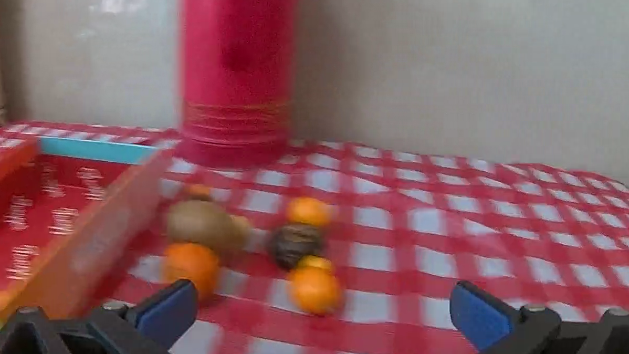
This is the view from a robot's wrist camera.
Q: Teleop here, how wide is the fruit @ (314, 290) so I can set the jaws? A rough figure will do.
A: 3 cm
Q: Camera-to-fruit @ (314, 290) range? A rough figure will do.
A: 25 cm
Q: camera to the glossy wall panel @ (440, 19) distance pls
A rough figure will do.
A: 50 cm
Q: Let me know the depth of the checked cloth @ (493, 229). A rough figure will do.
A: 37 cm
